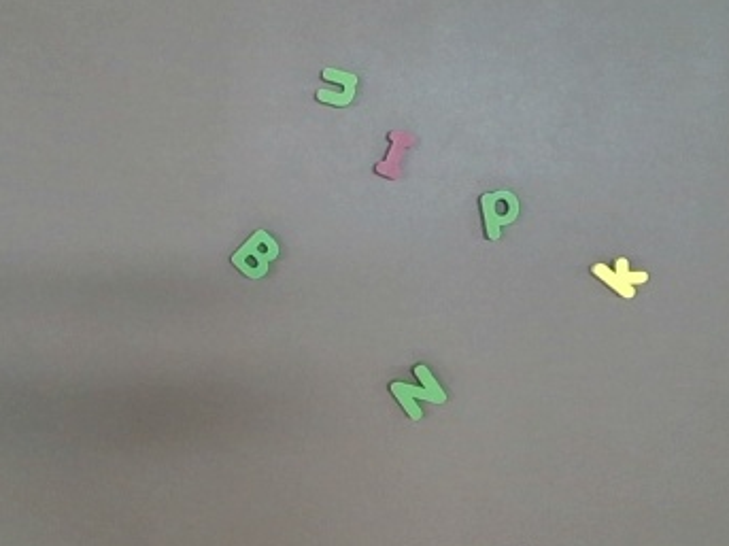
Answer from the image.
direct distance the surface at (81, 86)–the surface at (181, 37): 76 millimeters
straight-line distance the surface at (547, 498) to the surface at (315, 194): 272 millimeters
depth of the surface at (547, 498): 598 millimeters
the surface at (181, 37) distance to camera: 549 millimeters
